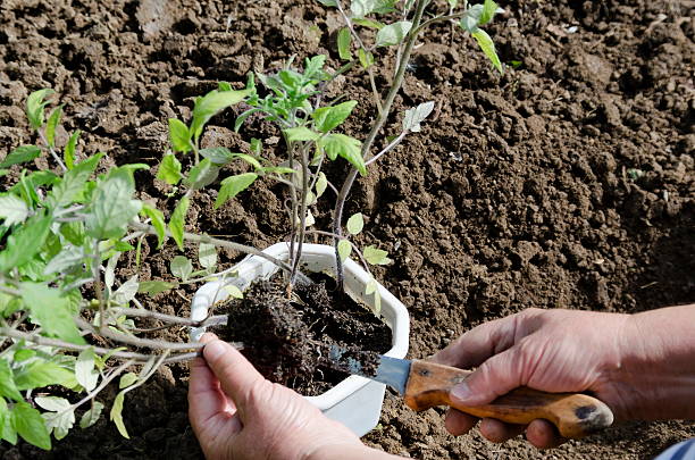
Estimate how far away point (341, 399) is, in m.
0.87
